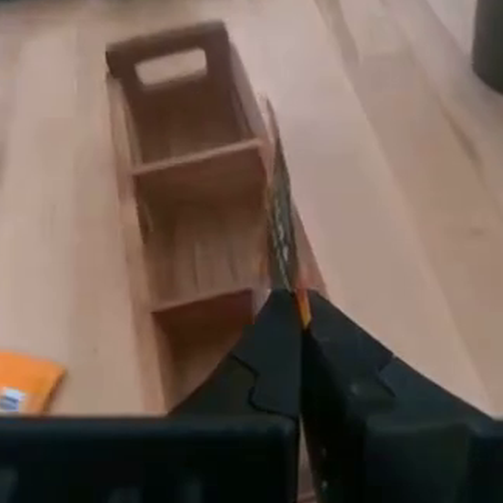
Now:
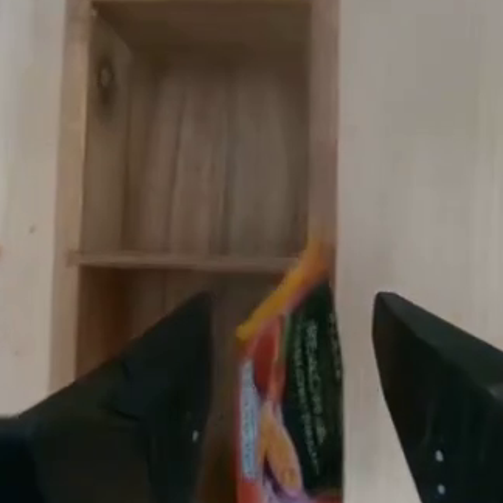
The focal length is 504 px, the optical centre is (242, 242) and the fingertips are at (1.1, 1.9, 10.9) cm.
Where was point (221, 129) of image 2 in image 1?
[219, 244]
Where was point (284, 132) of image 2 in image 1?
[261, 233]
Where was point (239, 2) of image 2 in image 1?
[216, 159]
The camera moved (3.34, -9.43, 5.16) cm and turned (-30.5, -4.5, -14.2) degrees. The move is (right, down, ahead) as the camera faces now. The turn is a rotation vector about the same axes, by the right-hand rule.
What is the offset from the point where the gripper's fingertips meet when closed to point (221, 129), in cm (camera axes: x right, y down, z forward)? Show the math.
Match in image 1: (219, 244)
Lens distortion: small
Without the rotation = (219, 244) rotated by (30.5, 4.5, 14.2) degrees = (296, -51)
Disparity in y = -51 - 129 = -180 px
Pixels from centre = -51 - 242 = -293 px
Depth = (focal length × move down - pixels from centre × move ahead) / disparity = (504 × (-9.43) - (-293) × 5.16) / (-180) = (-4752.72 - (-1511.88)) / (-180) = -3240.84 / (-180) = 18.0 cm
Right of the camera = (x - centre x) × depth / focal length = (221 - 242) × 18.0 / 504 = -0.8 cm
Down from the camera = (y - centre y) × depth / focal length = (129 - 242) × 18.0 / 504 = -4.0 cm
Offset = (right, down, depth) - fingertips = (-0.8, -4.0, 18.0) - (1.1, 1.9, 10.9) = (-1.9, -5.9, 7.1) cm
Between the fingers? no
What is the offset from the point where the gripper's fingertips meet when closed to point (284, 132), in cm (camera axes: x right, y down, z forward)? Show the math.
Match in image 1: (261, 233)
Lens distortion: small
Without the rotation = (261, 233) rotated by (30.5, 4.5, 14.2) degrees = (348, -53)
Disparity in y = -53 - 132 = -185 px
Pixels from centre = -53 - 242 = -295 px
Depth = (focal length × move down - pixels from centre × move ahead) / disparity = (504 × (-9.43) - (-295) × 5.16) / (-185) = (-4752.72 - (-1522.2)) / (-185) = -3230.52 / (-185) = 17.5 cm
Right of the camera = (x - centre x) × depth / focal length = (284 - 242) × 17.5 / 504 = 1.5 cm
Down from the camera = (y - centre y) × depth / focal length = (132 - 242) × 17.5 / 504 = -3.8 cm
Offset = (right, down, depth) - fingertips = (1.5, -3.8, 17.5) - (1.1, 1.9, 10.9) = (0.4, -5.7, 6.6) cm
Between the fingers? no
